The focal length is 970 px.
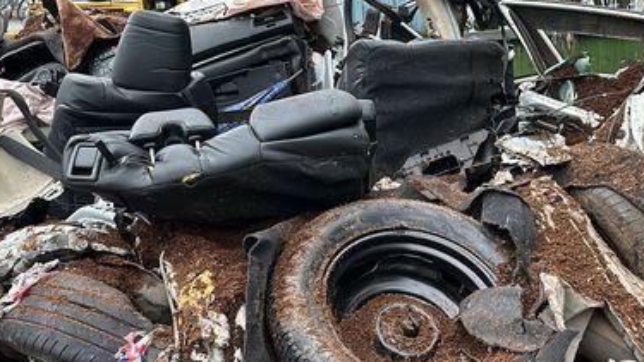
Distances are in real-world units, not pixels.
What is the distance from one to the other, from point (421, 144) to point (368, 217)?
0.98m

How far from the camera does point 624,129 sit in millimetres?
3989

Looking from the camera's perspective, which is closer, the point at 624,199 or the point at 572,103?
the point at 624,199

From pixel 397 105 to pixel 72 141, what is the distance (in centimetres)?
126

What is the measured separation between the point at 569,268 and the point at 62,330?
1.47 meters

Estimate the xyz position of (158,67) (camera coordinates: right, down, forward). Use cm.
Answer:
(-60, -42, 359)

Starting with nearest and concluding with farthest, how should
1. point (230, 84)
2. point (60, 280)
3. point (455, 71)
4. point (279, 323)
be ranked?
point (279, 323) < point (60, 280) < point (455, 71) < point (230, 84)

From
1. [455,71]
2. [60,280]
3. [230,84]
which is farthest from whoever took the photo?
[230,84]

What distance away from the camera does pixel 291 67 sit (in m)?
4.64

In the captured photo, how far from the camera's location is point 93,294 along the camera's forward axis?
118 inches

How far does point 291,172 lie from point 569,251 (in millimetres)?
842

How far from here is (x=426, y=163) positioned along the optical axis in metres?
3.79

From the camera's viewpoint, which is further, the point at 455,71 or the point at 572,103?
the point at 572,103

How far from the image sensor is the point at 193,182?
2.80 meters

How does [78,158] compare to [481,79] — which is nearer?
[78,158]

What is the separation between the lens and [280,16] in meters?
4.67

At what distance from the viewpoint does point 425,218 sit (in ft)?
9.66

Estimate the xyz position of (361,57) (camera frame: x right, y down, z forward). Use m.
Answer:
(0.15, -0.46, 3.60)

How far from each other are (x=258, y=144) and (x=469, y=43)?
52.1 inches

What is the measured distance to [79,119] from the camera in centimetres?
367

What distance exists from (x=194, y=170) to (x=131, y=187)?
20 cm

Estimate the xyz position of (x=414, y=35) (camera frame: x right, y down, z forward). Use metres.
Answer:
(0.52, -0.82, 5.52)

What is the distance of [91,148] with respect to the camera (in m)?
2.90
